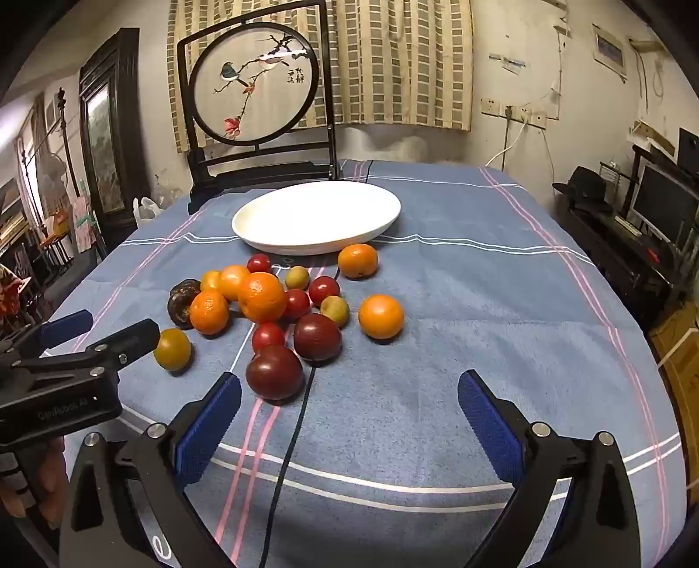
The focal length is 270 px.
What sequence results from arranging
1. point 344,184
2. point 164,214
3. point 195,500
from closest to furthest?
point 195,500 < point 344,184 < point 164,214

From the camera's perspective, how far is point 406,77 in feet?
2.655

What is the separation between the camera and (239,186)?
0.560 metres

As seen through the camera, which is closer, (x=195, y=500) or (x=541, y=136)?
(x=195, y=500)

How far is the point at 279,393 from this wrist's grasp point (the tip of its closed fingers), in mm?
73

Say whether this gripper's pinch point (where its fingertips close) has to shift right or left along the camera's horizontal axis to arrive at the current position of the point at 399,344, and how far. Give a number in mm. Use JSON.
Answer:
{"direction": "right", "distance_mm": 39}

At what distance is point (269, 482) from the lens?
13.3 centimetres

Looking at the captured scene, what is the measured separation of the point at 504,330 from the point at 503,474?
184 millimetres

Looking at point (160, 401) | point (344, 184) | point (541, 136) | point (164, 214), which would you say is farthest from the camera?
point (541, 136)

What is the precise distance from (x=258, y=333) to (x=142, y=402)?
0.136 m

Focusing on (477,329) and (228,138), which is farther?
(228,138)

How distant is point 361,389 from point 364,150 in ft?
3.839

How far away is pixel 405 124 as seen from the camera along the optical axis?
98.9 cm

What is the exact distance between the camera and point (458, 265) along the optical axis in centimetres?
30.2

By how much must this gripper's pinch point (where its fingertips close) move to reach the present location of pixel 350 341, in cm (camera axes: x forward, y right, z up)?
(10.0, -0.2, -0.2)

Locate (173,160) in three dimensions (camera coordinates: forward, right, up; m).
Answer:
(1.185, -1.055, 0.813)

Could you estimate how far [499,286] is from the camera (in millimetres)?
267

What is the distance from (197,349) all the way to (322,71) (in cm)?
53.6

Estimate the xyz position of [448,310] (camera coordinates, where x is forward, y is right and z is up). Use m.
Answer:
(0.248, 0.094, -0.013)

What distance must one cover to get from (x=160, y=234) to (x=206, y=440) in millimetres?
536

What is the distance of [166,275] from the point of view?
0.326 metres

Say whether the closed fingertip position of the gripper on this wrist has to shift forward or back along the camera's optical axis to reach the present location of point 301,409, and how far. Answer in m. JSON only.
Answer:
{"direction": "forward", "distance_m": 0.051}

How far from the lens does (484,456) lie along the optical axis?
5.51 inches

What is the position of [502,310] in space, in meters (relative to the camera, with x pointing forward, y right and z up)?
(0.238, 0.150, -0.014)

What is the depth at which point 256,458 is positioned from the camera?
0.146m

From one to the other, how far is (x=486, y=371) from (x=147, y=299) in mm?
400

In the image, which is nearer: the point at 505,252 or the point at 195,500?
the point at 195,500
